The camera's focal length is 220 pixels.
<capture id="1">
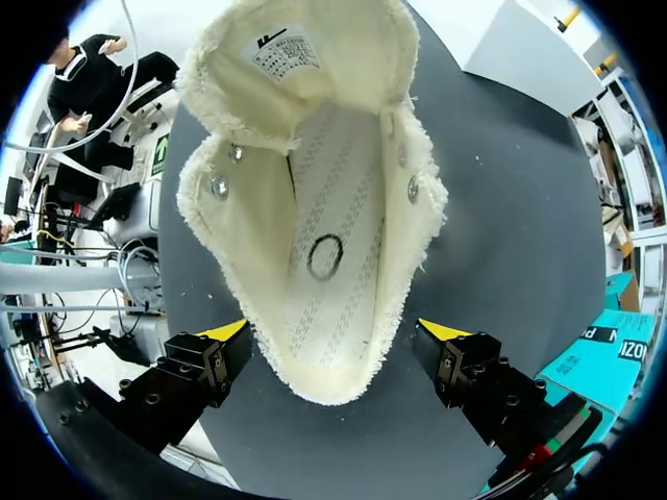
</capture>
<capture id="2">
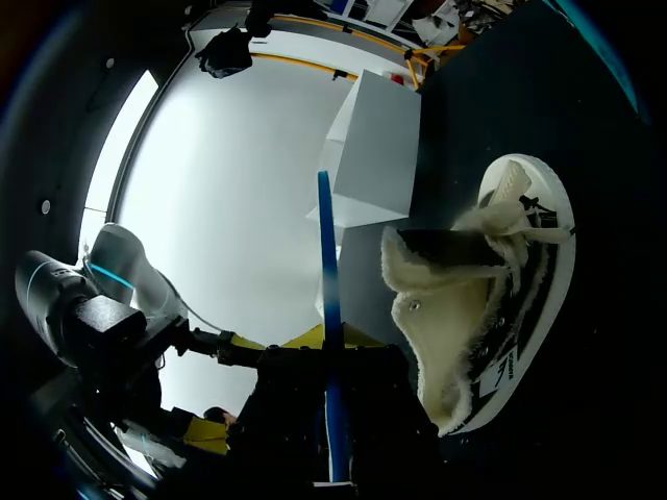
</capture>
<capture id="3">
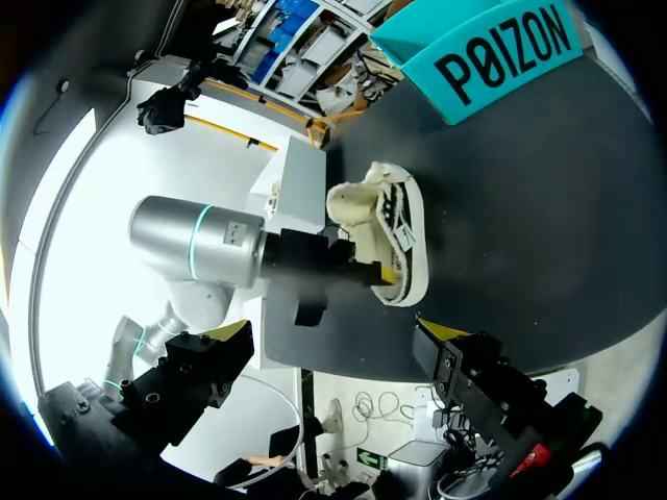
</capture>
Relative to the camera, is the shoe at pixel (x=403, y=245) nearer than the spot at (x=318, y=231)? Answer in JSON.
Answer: {"value": true}
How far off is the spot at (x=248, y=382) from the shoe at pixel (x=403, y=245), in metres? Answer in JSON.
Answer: {"value_m": 1.665}
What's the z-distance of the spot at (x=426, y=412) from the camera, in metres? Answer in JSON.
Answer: {"value_m": 0.748}
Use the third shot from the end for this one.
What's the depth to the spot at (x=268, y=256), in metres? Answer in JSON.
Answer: {"value_m": 0.121}
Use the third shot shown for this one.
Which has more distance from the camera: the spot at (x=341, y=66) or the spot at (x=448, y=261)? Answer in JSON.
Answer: {"value": "spot at (x=341, y=66)"}
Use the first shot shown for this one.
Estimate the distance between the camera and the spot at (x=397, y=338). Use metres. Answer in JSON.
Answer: {"value_m": 0.156}
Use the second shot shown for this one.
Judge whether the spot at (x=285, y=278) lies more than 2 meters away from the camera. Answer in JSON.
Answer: {"value": false}
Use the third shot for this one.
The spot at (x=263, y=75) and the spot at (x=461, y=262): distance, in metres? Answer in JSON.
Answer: {"value_m": 2.453}
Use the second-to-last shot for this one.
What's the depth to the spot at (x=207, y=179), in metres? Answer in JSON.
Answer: {"value_m": 1.389}
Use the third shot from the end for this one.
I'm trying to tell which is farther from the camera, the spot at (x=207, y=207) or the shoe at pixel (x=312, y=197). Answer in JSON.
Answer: {"value": "shoe at pixel (x=312, y=197)"}
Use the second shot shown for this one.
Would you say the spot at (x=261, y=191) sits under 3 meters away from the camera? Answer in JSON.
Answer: {"value": true}
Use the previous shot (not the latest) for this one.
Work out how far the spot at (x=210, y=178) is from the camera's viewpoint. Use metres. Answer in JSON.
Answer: {"value_m": 1.394}
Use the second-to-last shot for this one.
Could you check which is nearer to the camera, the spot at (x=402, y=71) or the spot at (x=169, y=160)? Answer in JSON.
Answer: {"value": "spot at (x=169, y=160)"}
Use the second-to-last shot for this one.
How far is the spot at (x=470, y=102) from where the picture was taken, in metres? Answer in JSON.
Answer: {"value_m": 0.228}
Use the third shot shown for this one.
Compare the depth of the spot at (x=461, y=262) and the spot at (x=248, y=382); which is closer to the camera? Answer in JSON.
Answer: {"value": "spot at (x=461, y=262)"}
